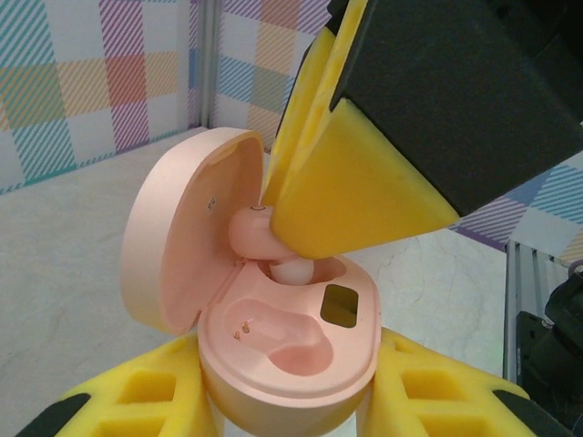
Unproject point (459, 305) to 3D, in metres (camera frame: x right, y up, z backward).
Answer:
(0.246, -0.122, -0.506)

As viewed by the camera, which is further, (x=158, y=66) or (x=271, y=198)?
(x=158, y=66)

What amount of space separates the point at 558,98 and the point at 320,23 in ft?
2.371

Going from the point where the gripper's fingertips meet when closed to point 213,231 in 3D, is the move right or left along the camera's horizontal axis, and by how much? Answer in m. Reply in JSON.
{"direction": "left", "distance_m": 0.019}

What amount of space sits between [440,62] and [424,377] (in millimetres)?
60

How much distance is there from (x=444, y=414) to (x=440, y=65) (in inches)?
2.40

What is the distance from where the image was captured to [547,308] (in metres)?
0.379

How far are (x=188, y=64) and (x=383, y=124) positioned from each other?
2.763 ft

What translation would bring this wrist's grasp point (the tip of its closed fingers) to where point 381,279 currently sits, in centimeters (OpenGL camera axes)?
(13.8, -5.2, -43.0)

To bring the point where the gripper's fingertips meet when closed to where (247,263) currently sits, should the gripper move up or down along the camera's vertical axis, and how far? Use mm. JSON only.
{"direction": "up", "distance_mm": 23}

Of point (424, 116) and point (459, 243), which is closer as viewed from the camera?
point (424, 116)

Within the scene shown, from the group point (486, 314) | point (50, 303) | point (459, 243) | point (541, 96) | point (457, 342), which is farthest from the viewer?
point (459, 243)

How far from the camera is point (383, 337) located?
87mm

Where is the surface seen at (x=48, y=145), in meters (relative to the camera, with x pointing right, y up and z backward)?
(-0.396, 0.124, -0.590)

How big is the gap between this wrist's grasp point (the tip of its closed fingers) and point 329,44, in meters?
0.088

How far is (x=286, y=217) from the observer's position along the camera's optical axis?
8.4 centimetres

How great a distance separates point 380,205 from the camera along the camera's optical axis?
2.90 inches

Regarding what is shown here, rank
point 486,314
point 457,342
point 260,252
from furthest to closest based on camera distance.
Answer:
1. point 486,314
2. point 457,342
3. point 260,252

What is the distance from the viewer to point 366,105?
0.208ft

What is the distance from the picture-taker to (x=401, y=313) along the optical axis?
47.2cm

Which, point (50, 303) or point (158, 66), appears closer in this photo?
point (50, 303)

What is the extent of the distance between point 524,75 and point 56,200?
615 millimetres

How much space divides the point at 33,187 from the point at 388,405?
25.50 inches

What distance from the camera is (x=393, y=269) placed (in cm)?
54.6

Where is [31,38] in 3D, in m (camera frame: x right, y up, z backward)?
(-0.369, 0.262, -0.512)

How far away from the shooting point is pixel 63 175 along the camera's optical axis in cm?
59.8

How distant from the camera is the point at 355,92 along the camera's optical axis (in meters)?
0.063
